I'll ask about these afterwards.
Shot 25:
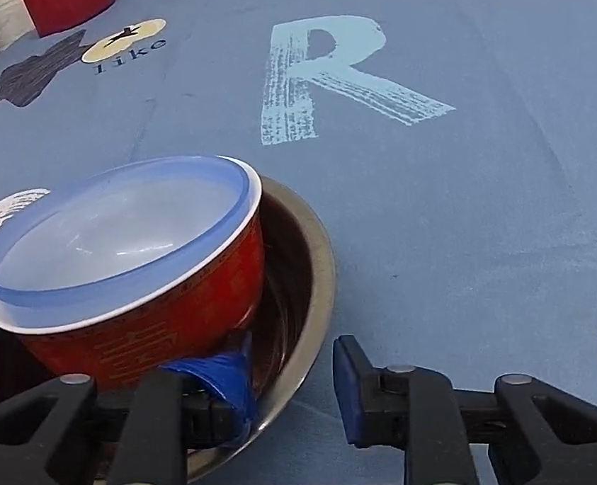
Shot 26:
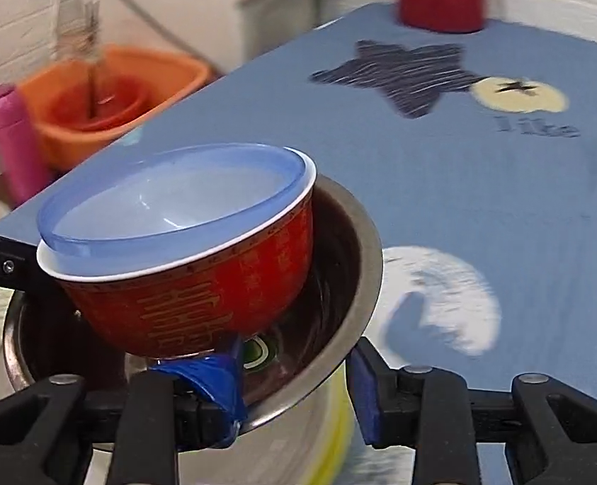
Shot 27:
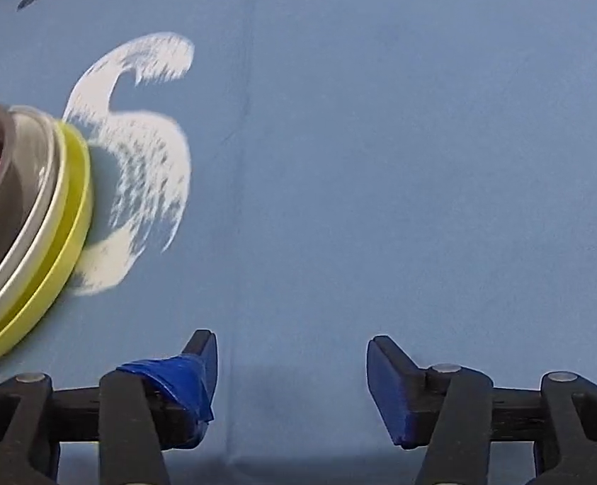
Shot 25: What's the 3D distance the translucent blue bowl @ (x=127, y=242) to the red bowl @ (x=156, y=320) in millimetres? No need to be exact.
65 mm
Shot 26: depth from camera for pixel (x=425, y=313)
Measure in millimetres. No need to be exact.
305 mm
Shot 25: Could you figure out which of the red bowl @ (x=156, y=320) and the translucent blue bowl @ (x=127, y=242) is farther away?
the translucent blue bowl
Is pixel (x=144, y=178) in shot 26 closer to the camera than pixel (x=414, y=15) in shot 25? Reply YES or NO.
YES
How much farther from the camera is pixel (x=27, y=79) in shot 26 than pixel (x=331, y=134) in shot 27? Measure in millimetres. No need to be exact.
575 mm
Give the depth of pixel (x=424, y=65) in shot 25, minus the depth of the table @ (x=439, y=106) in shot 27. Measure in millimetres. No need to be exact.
89 mm
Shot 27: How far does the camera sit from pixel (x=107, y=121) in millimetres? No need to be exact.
318 mm
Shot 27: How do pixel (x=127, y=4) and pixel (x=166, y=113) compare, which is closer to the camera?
pixel (x=166, y=113)
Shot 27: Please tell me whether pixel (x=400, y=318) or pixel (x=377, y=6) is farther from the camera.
pixel (x=377, y=6)
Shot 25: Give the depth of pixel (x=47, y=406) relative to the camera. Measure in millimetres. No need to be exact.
81 mm
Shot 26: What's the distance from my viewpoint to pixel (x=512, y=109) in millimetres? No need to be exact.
492 mm
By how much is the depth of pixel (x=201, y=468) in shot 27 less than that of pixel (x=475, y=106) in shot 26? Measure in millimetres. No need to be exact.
323 mm
